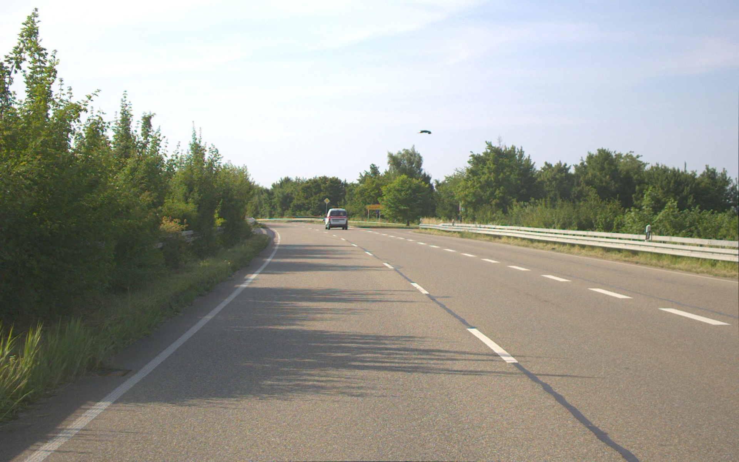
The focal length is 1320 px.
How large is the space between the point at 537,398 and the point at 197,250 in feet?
66.5

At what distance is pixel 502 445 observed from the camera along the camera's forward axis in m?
8.96

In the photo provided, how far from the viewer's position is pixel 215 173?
37.5 meters

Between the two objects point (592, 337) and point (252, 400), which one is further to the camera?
point (592, 337)

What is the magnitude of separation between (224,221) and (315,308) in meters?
19.4

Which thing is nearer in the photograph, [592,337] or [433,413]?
[433,413]

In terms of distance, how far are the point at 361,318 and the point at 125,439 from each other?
10.6 meters

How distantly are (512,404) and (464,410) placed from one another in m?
0.56

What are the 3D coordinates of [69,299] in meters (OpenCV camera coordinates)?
(-3.60, 0.88, 15.96)

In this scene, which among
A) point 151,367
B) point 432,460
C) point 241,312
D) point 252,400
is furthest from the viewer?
point 241,312

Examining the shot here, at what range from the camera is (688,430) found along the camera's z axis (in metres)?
9.70

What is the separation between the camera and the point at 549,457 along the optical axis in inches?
335

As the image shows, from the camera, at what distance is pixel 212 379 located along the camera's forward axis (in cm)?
1232

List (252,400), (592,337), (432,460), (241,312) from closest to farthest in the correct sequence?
(432,460) → (252,400) → (592,337) → (241,312)

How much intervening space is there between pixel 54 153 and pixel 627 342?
736 centimetres

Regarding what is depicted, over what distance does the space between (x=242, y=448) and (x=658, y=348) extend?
8215 millimetres

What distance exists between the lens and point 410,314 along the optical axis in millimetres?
20389

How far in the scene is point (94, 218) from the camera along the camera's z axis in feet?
48.9

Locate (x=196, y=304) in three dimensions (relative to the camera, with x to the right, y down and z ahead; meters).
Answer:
(-2.79, 1.27, 21.56)

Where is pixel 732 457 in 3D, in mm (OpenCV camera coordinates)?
(2387, 1495, 8605)

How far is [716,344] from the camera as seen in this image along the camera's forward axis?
53.6ft

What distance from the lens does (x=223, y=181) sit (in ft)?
122

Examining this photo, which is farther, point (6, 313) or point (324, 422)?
point (6, 313)
